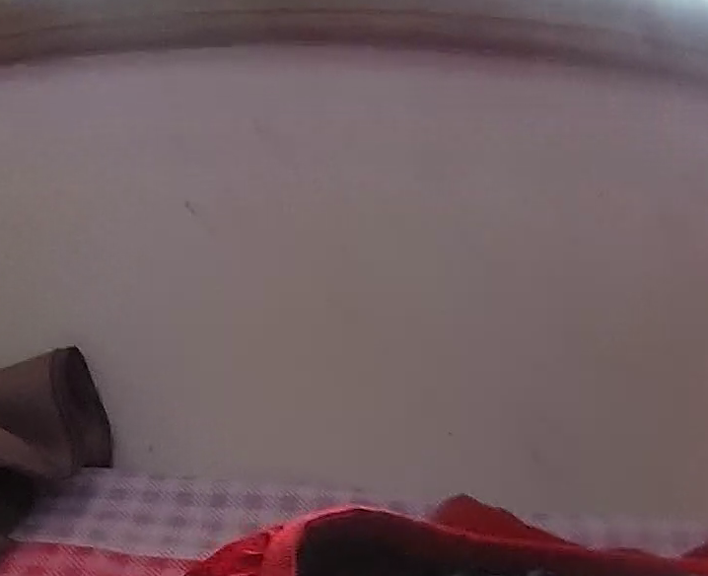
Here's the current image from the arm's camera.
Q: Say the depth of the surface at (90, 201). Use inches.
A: It's roughly 20.8 in from the lens.
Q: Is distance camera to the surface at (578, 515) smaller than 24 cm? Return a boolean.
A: false
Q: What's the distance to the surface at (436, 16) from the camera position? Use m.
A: It's roughly 0.467 m from the lens.
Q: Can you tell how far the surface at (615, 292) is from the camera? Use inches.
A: Around 18.7 in.
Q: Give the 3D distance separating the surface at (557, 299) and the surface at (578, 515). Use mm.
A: I'd say 156 mm.
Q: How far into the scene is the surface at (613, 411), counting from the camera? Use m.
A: Estimated at 0.486 m.
